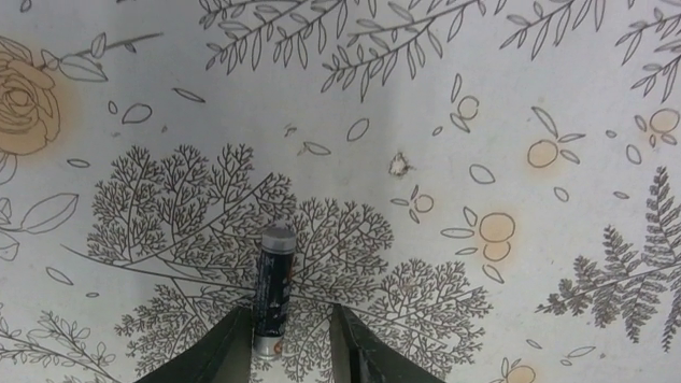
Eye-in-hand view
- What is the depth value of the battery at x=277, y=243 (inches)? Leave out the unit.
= 5.3
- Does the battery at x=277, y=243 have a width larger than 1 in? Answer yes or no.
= No
